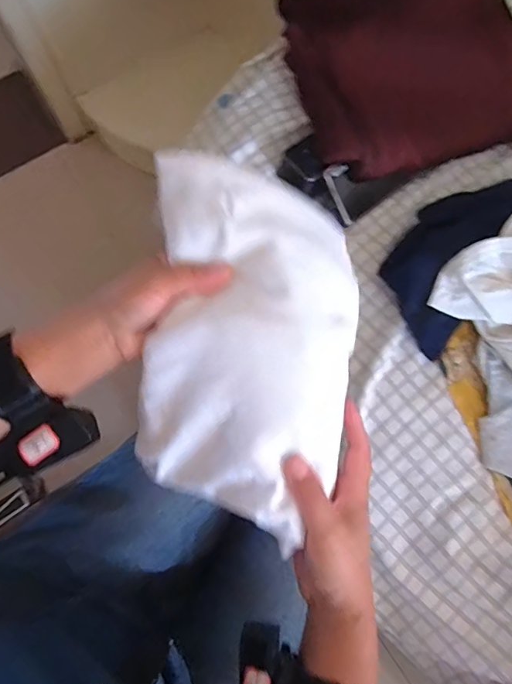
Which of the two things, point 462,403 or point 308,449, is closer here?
point 308,449

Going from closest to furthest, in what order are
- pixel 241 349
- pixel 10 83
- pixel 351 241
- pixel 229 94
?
1. pixel 241 349
2. pixel 351 241
3. pixel 229 94
4. pixel 10 83

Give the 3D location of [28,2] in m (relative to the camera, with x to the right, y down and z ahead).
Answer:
(-0.535, -0.798, 1.141)

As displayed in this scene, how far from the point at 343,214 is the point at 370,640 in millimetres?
446

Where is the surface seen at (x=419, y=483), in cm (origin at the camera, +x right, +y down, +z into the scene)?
(18.0, 15.5, 51.2)

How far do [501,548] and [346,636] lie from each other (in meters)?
0.257

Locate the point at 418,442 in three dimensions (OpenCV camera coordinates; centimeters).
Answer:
(18.0, 11.2, 51.8)

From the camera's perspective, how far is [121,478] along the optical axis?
1.698 feet

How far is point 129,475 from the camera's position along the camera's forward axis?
1.698 ft

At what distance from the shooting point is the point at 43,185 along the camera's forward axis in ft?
4.274

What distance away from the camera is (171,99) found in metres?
1.299

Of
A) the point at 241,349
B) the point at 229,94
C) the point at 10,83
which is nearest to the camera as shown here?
the point at 241,349

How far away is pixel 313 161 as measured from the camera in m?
0.565

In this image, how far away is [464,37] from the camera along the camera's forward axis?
0.522m

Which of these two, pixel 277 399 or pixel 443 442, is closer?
pixel 277 399

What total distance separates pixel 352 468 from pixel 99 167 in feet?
4.042

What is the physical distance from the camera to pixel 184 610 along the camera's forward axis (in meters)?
0.493

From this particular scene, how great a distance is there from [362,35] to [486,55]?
0.469 feet

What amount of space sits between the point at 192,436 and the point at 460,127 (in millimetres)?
475

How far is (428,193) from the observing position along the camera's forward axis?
609 millimetres

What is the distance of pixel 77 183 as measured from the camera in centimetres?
134.0

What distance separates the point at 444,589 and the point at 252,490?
290 mm

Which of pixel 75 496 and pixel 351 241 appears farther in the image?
pixel 351 241
